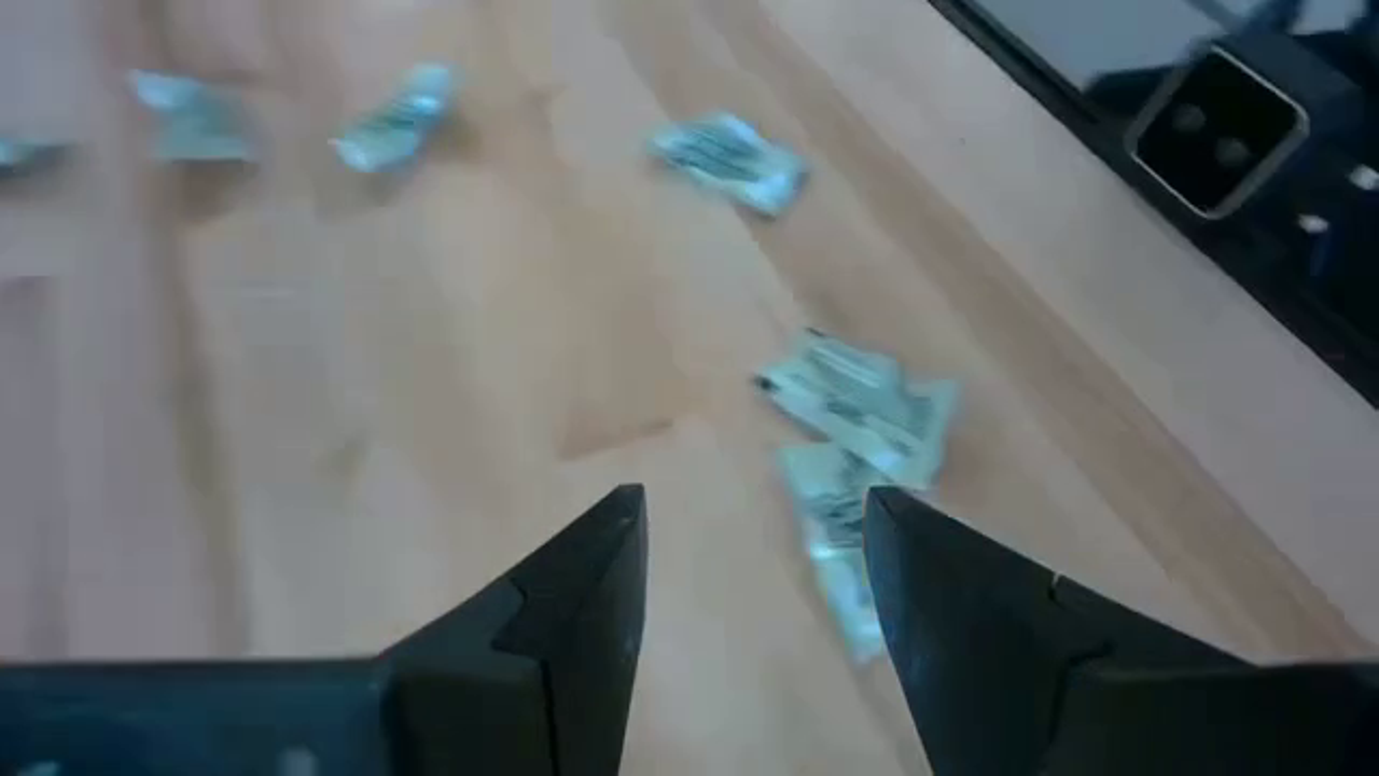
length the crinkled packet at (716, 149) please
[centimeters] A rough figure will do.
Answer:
5
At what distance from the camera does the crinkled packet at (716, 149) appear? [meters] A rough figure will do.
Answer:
0.26
